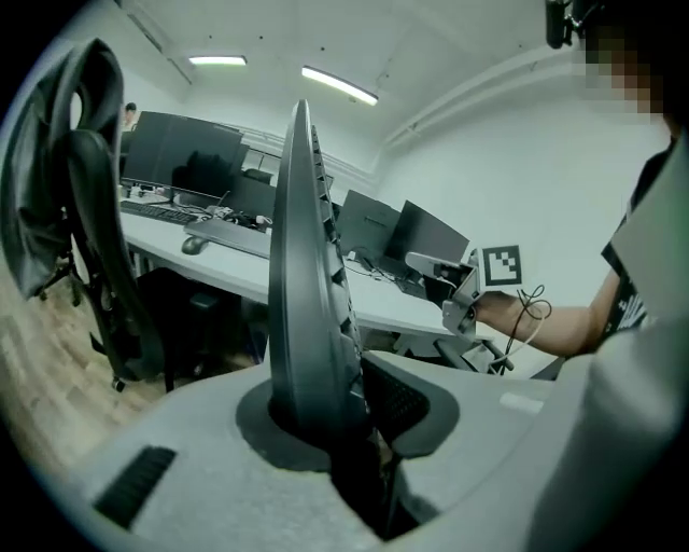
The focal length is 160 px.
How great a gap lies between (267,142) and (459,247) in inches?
149.76

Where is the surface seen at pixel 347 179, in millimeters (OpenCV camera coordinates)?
(53, -2057, 3255)

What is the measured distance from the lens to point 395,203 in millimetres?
2672

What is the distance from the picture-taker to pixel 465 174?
143.8 cm

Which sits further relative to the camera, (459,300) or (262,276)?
(262,276)

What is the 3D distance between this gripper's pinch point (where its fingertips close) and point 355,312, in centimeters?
36.0

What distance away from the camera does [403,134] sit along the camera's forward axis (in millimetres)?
2362

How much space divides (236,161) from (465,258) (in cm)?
193.6

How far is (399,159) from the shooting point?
2.979m

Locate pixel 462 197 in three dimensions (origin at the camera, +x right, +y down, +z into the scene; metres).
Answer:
(1.277, -0.825, 1.445)

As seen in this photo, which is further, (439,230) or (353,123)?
(353,123)

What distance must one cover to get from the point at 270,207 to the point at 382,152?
10.941 ft

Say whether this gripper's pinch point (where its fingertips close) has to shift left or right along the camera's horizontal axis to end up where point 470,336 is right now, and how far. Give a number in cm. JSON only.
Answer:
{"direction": "right", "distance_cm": 19.6}

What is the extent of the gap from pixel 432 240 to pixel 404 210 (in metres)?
0.286

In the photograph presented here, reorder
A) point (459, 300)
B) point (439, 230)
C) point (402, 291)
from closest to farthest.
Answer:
point (459, 300)
point (402, 291)
point (439, 230)

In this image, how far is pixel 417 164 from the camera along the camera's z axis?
2359mm

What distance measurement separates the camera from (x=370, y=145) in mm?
2852

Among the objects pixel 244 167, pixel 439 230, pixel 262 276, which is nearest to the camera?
pixel 262 276

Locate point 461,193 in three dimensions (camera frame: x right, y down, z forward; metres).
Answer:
(1.290, -0.889, 1.466)

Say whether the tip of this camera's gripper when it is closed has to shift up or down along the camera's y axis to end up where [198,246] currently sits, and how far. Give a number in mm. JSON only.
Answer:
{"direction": "up", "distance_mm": 134}

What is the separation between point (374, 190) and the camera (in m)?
3.403

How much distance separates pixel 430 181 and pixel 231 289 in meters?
2.588

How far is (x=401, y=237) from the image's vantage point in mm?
920

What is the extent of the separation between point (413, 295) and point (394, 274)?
29.4 centimetres

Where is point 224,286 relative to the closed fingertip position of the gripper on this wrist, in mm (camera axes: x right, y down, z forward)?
(-330, -20, 267)

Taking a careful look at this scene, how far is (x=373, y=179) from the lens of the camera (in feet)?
10.652
